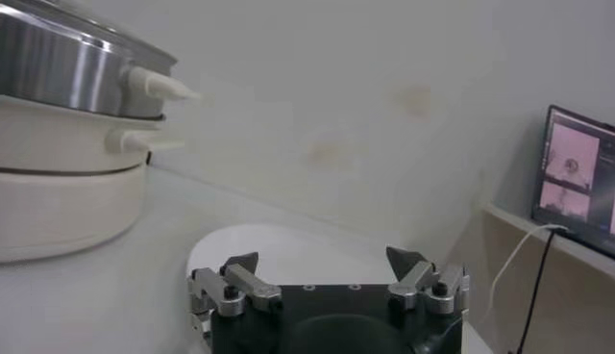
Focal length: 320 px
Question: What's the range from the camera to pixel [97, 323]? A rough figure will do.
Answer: 26 cm

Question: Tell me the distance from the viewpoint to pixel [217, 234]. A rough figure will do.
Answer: 42 cm

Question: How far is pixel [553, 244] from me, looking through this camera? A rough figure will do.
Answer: 52 cm

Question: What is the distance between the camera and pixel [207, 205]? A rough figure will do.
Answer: 58 cm

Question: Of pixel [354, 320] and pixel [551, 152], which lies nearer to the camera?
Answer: pixel [354, 320]

